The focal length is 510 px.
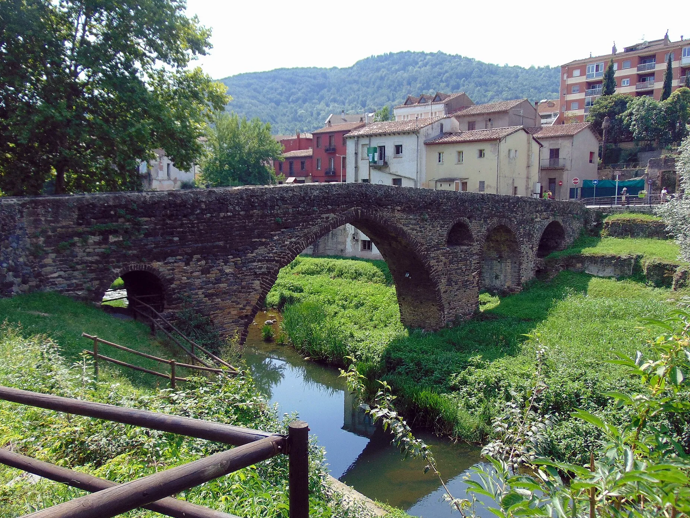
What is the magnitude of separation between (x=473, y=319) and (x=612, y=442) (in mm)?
16893

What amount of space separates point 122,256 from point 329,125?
124 feet

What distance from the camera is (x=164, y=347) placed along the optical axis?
9494 millimetres

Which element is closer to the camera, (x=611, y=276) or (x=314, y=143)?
(x=611, y=276)

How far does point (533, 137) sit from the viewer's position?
102 ft

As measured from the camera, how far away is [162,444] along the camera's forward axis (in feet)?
15.8

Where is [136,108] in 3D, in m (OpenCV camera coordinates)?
(-5.30, -3.82, 12.88)

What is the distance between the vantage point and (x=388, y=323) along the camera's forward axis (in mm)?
19171

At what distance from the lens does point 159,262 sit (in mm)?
9953

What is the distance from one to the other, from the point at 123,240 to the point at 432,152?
2429cm

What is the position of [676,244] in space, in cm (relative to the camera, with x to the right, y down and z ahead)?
(1334, -58, 2088)

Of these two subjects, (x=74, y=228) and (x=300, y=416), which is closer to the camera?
(x=74, y=228)

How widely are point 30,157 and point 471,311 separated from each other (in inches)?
584

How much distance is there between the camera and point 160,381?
8043 mm

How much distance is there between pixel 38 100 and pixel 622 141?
129ft

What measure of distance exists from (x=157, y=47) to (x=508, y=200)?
45.2ft

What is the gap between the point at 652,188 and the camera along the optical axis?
32.5m

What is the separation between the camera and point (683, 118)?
35.4 m

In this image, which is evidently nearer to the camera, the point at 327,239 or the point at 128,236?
the point at 128,236

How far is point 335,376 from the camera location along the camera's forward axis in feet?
52.6

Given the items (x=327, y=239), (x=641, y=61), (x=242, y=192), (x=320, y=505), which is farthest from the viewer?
(x=641, y=61)

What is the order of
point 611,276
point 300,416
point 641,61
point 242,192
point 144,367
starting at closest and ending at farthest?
point 144,367 → point 242,192 → point 300,416 → point 611,276 → point 641,61

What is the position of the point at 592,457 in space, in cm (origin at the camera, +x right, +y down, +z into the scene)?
(111, 89, 231)
